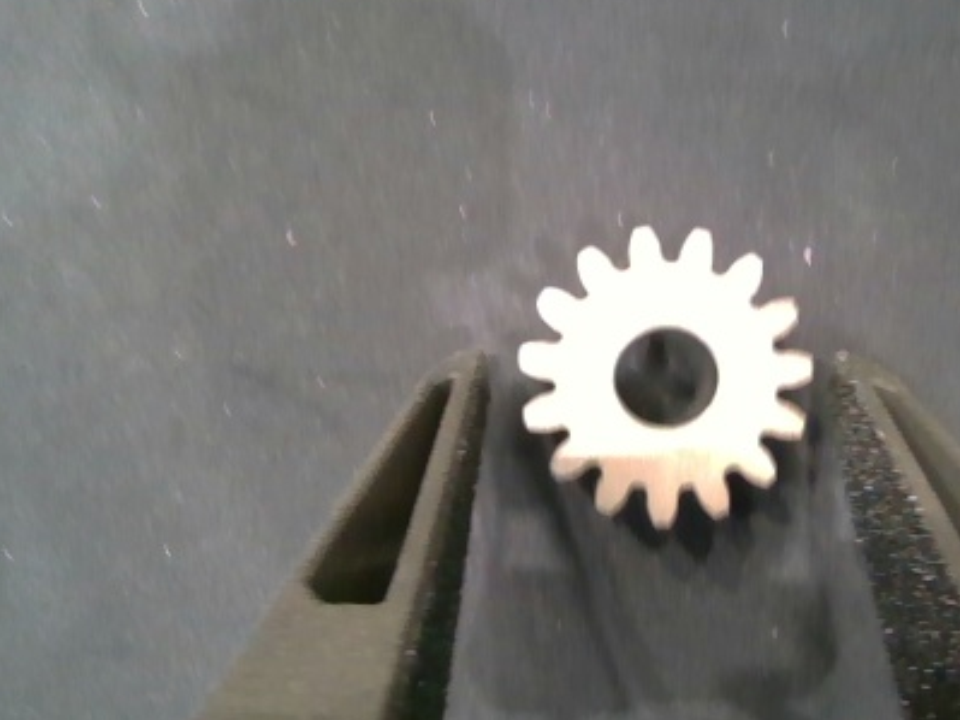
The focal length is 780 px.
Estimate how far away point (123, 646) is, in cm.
13.4
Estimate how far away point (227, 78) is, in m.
0.133
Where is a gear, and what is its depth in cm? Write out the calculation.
Pixel: (658, 297)
Edge pixels: (628, 246), (696, 497)
Span in the image = √((696 − 628)² + (497 − 246)²) = 260 px
Actual span ≈ 3.8 cm
Depth = focal length × actual span / span in the image = 780 × 3.8 / 260 = 11.4 cm
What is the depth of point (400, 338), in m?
0.134
